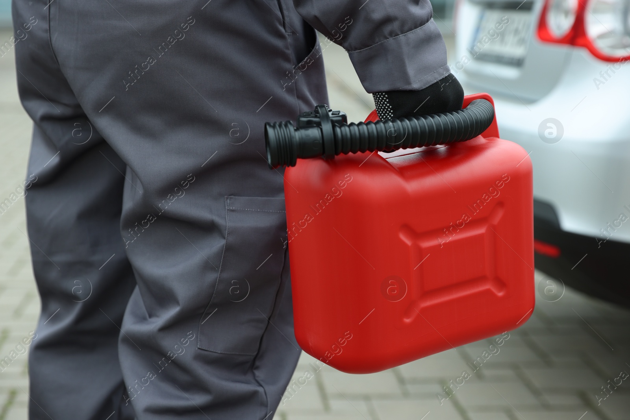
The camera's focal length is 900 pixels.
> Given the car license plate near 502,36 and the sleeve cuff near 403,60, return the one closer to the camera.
the sleeve cuff
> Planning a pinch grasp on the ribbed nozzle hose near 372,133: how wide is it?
1.2 inches
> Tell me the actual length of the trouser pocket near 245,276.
7.4 inches
